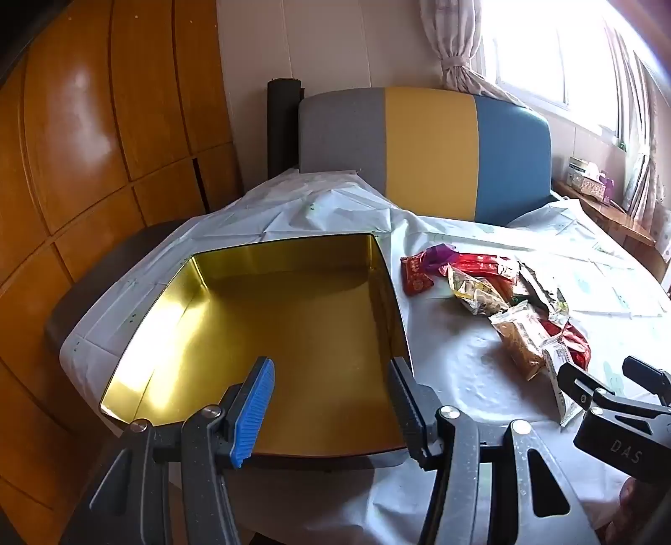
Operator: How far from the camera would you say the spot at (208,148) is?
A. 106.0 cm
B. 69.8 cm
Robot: A
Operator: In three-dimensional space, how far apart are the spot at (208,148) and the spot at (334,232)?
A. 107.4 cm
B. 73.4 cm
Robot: A
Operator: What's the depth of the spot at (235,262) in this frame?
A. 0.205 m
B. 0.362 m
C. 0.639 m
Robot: B
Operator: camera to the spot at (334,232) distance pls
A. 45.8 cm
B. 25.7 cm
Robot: A
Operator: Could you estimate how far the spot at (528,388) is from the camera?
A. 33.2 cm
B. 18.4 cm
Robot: B
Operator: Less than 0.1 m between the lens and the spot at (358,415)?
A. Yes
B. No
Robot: B
